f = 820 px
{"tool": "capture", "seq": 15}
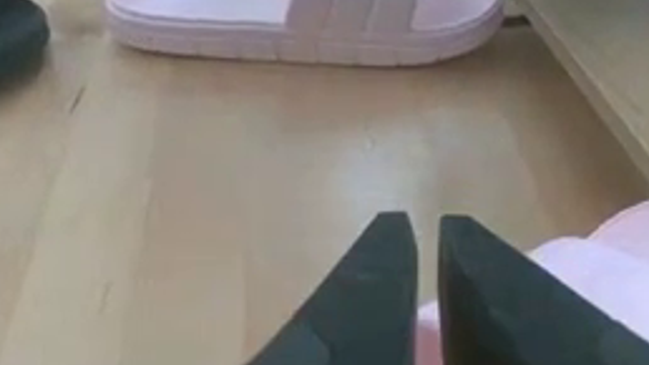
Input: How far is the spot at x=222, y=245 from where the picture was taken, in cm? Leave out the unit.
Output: 37.8
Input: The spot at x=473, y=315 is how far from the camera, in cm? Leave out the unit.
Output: 8.9
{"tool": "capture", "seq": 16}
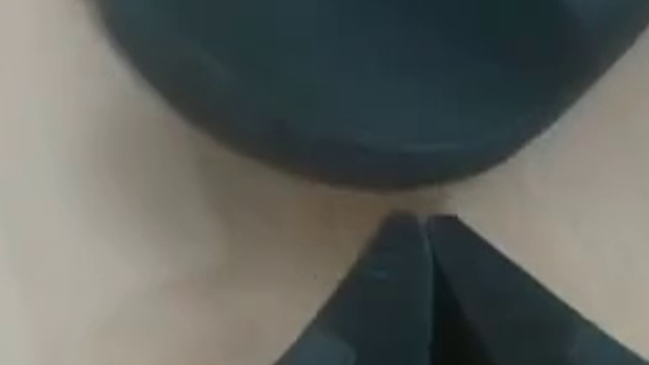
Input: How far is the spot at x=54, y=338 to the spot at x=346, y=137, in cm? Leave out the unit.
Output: 9.5
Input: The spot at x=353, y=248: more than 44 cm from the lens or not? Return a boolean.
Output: False
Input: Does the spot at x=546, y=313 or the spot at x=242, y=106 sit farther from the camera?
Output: spot at x=242, y=106
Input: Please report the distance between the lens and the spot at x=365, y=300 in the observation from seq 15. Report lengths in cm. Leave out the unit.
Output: 7.8
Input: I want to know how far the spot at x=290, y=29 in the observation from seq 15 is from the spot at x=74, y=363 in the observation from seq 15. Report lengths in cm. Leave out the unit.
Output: 24.0
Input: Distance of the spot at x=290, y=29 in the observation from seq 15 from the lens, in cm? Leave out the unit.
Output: 48.7
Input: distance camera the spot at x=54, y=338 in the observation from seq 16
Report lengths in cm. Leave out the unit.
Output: 19.9
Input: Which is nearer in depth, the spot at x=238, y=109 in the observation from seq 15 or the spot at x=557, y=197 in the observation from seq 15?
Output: spot at x=557, y=197 in the observation from seq 15
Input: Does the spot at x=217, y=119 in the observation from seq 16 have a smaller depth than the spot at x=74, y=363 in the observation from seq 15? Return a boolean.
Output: True
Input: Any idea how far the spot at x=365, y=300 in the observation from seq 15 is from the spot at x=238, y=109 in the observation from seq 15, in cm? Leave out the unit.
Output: 39.7
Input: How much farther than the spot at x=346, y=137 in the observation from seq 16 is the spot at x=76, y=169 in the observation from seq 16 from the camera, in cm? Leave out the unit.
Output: 6.1
